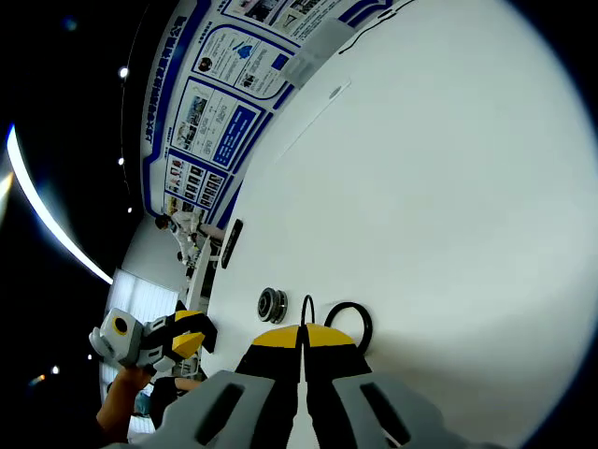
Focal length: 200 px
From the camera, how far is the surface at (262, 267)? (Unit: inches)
12.6 inches
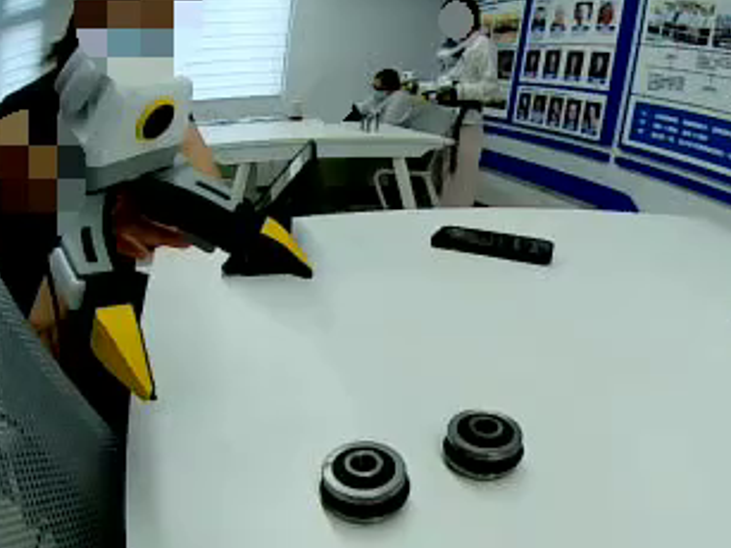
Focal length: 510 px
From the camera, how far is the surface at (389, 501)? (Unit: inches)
8.4 inches
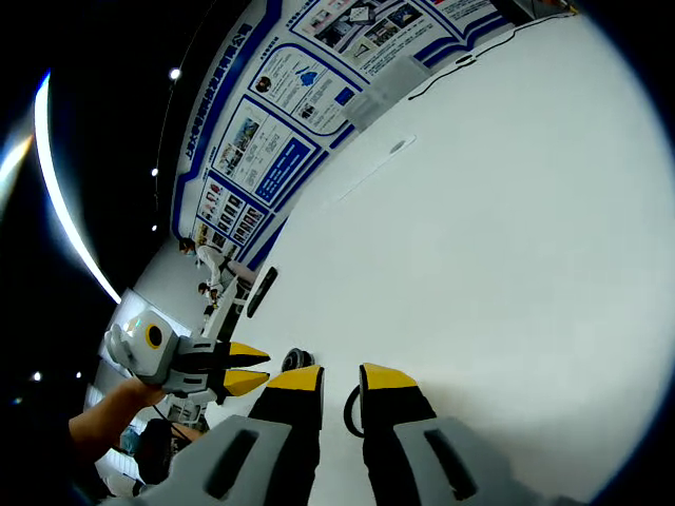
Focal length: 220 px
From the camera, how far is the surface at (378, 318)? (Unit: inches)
7.4 inches
